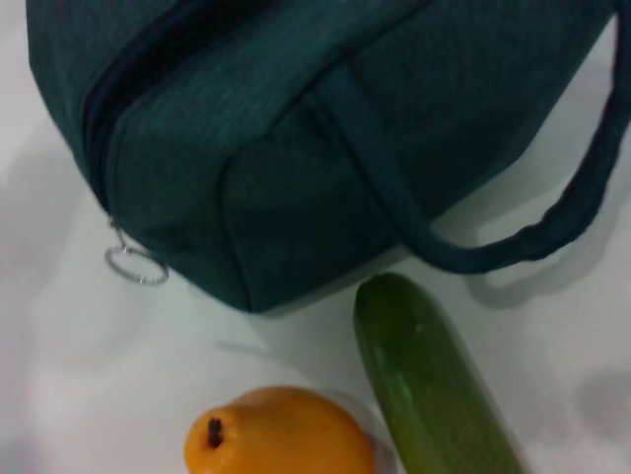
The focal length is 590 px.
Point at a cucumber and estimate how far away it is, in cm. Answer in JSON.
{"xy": [444, 424], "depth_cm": 25.6}
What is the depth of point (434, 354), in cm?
27.2
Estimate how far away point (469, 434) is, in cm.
25.4
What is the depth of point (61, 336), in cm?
36.6
